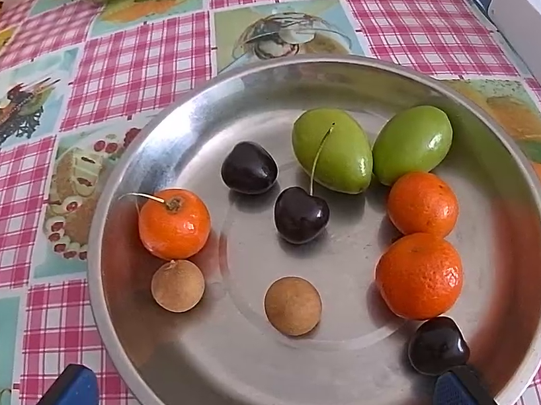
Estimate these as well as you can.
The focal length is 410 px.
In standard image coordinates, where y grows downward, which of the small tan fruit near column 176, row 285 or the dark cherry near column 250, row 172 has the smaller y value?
the dark cherry
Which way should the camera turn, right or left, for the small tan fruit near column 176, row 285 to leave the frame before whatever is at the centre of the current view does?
right
